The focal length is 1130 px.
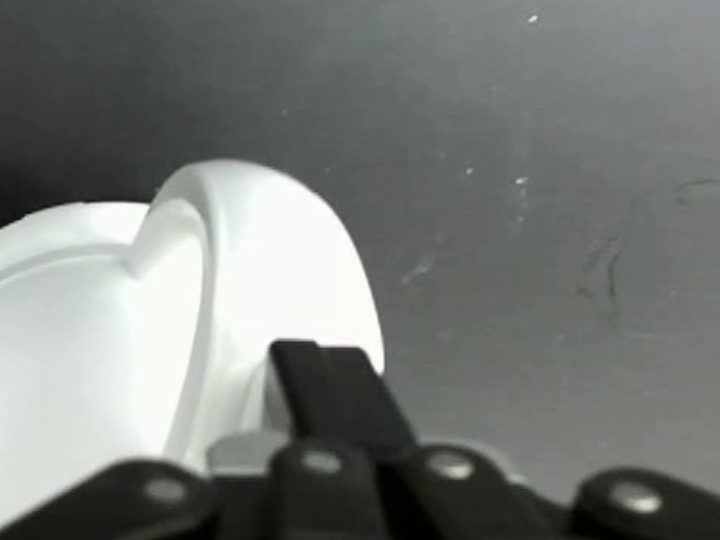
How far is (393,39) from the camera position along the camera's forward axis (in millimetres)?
332

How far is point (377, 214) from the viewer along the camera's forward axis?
0.356 meters

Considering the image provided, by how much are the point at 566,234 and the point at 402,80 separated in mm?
77

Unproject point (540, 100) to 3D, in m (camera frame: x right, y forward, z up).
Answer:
(0.051, 0.352, 0.050)

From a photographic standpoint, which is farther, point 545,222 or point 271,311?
point 545,222

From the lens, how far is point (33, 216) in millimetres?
325

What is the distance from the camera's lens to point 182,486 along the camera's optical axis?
0.392 feet

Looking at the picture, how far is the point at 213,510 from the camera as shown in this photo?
0.393 ft

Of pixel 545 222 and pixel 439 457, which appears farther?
pixel 545 222

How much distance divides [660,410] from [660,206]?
7.8 centimetres

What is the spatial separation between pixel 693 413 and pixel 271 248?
0.250 m

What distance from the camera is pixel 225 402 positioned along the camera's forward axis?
0.611 ft

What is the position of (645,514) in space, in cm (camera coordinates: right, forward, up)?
(2.9, 12.6, -2.6)

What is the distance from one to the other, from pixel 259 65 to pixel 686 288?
0.162 metres

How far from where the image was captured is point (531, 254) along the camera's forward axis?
0.375 meters

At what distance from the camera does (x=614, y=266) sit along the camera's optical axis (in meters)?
0.384

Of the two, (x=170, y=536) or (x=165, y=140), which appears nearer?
(x=170, y=536)
